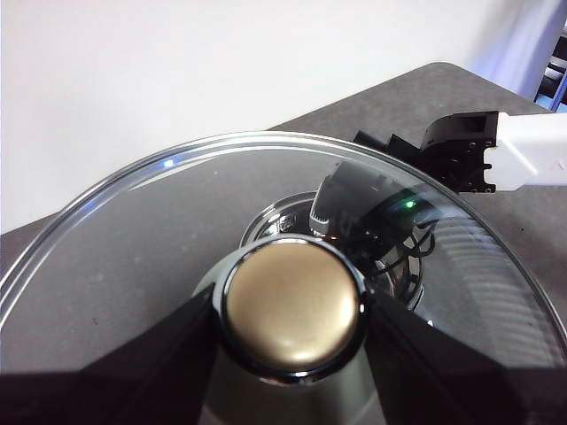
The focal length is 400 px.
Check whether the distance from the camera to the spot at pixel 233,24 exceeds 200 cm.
no

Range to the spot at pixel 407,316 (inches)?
around 4.0 in

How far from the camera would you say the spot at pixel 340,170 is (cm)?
around 22.5 cm

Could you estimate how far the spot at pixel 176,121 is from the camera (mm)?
around 820 mm

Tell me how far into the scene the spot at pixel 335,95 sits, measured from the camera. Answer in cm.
around 102.6 cm

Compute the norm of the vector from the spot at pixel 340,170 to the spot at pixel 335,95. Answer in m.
around 0.852 m

